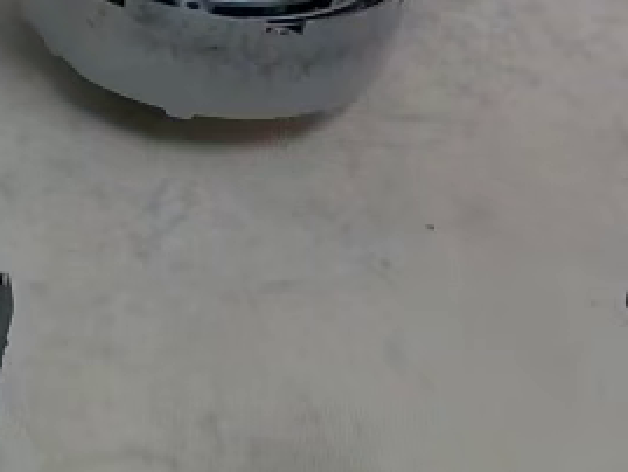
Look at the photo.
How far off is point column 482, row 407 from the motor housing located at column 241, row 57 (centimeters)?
around 8.4 cm

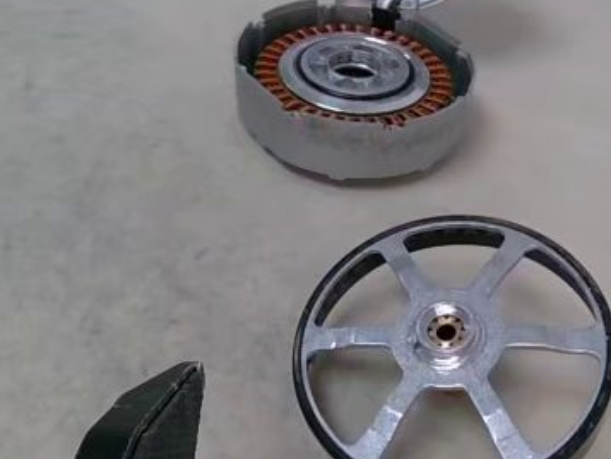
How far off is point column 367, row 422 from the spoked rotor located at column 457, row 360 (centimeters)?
around 2.7 cm

